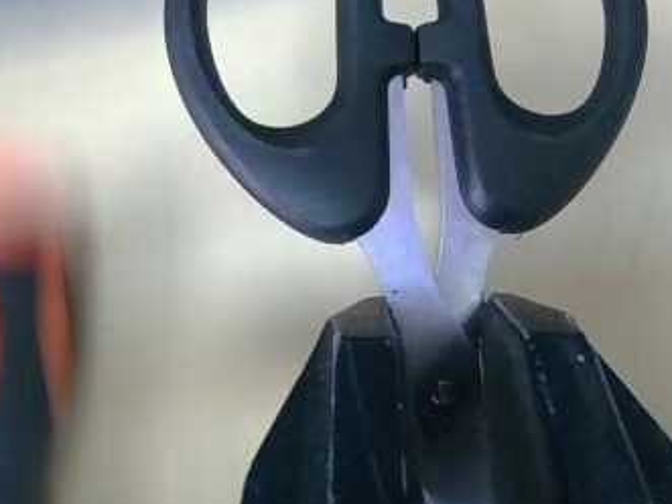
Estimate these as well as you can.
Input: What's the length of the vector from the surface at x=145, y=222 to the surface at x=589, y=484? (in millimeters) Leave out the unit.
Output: 154
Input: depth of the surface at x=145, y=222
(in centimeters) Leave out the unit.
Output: 20.1
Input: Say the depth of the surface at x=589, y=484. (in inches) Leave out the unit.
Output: 2.6
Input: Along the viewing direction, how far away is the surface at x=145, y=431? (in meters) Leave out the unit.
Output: 0.177
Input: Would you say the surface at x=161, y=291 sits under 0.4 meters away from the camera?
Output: yes
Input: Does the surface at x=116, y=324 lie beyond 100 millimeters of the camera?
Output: yes
